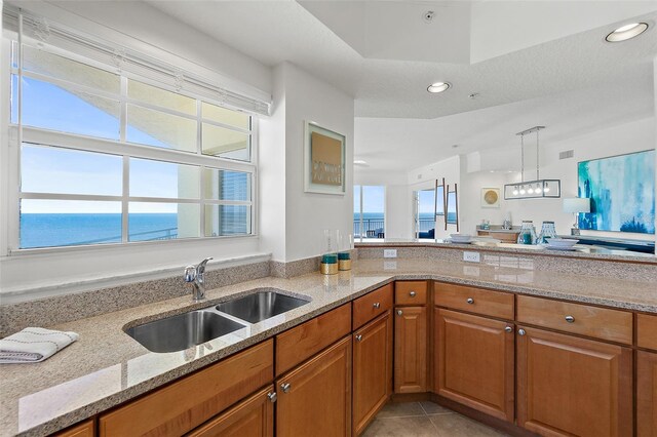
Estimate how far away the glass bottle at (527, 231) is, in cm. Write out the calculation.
Endpoints: (526, 220), (526, 244)
Physical size ≈ 24.3 cm
Size in the image = 244 - 220 = 24 px
Focal length ≈ 300 px
Distance = focal length × physical size / size in the image = 300 × 24.3 / 24 = 303.8 cm
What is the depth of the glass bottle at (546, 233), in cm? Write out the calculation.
Endpoints: (546, 220), (546, 243)
Physical size ≈ 22.2 cm
Size in the image = 243 - 220 = 23 px
Distance = focal length × physical size / size in the image = 300 × 22.2 / 23 = 289.6 cm
